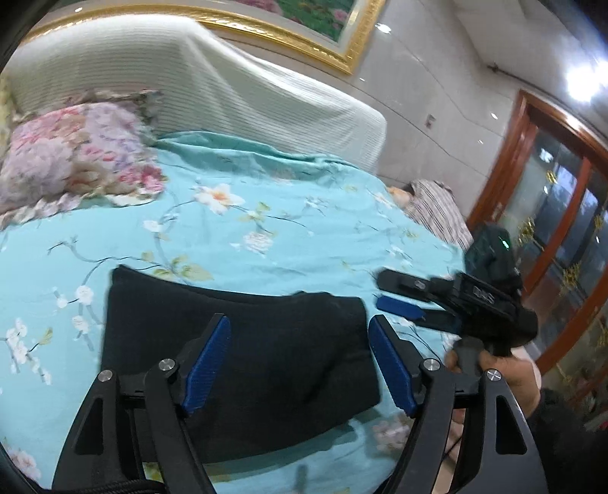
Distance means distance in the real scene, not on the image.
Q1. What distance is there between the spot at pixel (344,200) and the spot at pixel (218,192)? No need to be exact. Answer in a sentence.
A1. I get 0.34 metres.

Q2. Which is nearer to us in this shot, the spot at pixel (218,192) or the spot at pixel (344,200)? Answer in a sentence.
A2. Pretty sure it's the spot at pixel (218,192).

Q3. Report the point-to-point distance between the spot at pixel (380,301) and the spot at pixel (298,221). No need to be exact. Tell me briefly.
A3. About 0.26 metres apart.

